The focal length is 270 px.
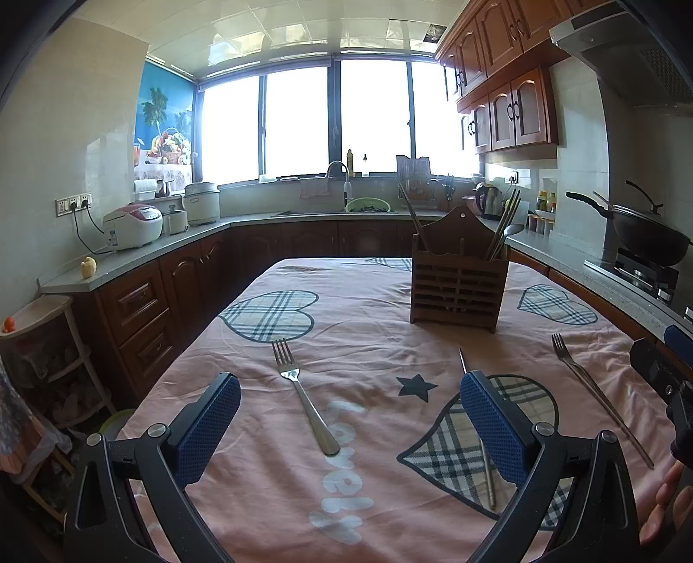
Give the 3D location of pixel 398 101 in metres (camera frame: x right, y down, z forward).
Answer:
(0.418, -1.711, 1.855)

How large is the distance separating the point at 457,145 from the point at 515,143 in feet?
3.058

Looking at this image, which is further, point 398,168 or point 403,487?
point 398,168

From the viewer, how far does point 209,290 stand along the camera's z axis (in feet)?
4.468

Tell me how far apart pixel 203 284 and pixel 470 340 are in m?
1.365

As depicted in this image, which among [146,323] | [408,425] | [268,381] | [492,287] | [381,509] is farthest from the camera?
[146,323]

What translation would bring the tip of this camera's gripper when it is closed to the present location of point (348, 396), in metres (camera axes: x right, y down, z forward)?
(-0.002, 0.072, 0.138)

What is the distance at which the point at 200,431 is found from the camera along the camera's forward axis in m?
0.070

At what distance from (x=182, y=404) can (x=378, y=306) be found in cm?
35.3

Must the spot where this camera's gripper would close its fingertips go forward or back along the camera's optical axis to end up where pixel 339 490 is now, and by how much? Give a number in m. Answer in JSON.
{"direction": "forward", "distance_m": 0.035}

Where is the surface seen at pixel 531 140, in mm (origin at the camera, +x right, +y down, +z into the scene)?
(898, -778, 929)

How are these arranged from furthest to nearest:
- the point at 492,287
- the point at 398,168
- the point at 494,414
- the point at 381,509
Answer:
the point at 398,168 > the point at 492,287 > the point at 381,509 > the point at 494,414

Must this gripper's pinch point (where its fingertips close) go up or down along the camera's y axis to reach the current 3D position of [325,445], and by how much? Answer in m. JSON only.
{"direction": "down", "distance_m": 0.099}

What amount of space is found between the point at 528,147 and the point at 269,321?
1544 mm

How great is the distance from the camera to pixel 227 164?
2.093m

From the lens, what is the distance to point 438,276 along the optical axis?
1.253ft

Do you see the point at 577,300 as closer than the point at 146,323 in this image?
Yes

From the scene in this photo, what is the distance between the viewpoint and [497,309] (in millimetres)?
368

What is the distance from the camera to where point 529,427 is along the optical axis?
61mm

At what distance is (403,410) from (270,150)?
7.979 ft

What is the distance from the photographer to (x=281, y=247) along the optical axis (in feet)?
5.343

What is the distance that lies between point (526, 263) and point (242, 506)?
3.310ft

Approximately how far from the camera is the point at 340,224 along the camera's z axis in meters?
1.564

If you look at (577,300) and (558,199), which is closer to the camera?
(577,300)

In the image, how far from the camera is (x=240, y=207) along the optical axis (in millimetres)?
2114

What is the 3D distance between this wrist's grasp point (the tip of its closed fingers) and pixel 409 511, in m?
0.131

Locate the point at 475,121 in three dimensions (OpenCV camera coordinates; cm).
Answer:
(91.0, -128.1, 148.3)
